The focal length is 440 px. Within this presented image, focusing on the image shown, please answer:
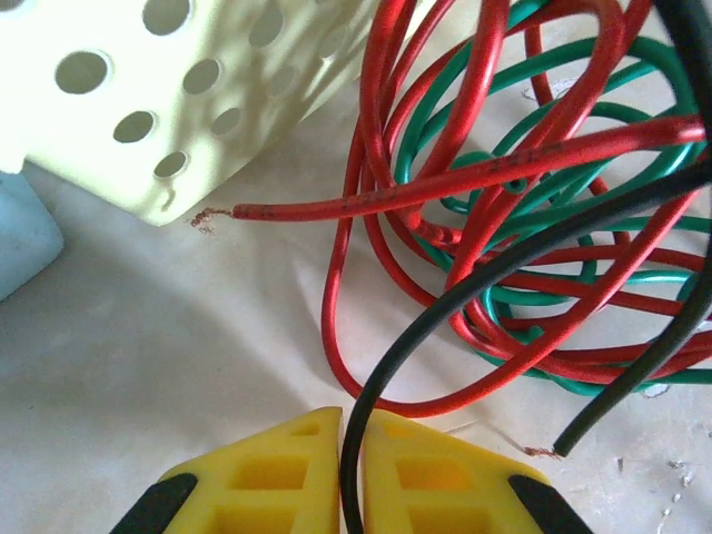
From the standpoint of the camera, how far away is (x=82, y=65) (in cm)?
5.9

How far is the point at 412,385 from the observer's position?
101mm

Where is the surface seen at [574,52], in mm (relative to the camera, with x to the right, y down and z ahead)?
(40, -38, 76)

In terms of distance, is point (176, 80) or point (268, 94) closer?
point (176, 80)

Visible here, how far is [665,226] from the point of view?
69 millimetres

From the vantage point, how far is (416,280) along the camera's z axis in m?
0.11

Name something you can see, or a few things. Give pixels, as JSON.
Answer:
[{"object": "black wire", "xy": [439, 302]}]

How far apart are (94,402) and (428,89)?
0.10 metres

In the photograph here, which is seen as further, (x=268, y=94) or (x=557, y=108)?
(x=268, y=94)

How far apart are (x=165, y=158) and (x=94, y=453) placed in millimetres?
70

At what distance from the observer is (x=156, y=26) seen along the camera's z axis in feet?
0.20

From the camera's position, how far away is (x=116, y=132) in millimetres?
73

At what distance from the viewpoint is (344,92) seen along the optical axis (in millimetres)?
119

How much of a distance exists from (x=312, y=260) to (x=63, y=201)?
6.8cm

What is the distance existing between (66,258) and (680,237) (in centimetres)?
15.5

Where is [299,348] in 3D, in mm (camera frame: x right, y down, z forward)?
(-12, 19, 104)

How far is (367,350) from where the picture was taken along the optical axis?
0.10 meters
